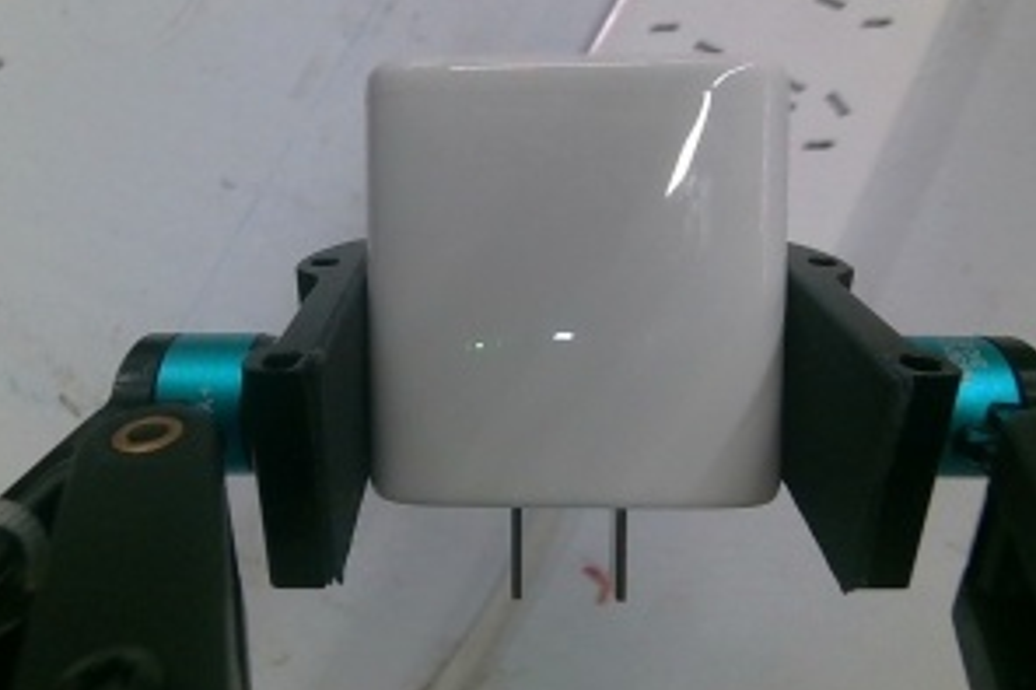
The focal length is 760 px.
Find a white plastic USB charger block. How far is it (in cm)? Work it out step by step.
Position in the image: (575, 176)
Opposite edges: (577, 61), (577, 502)
Apparent size = 502 - 61 = 441 px
Real size: about 5.2 cm
Depth = focal length * real size / apparent size = 760 * 5.2 / 441 = 9.0 cm
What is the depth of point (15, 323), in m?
0.243
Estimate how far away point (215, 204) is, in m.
0.247
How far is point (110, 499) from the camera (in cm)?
6.3
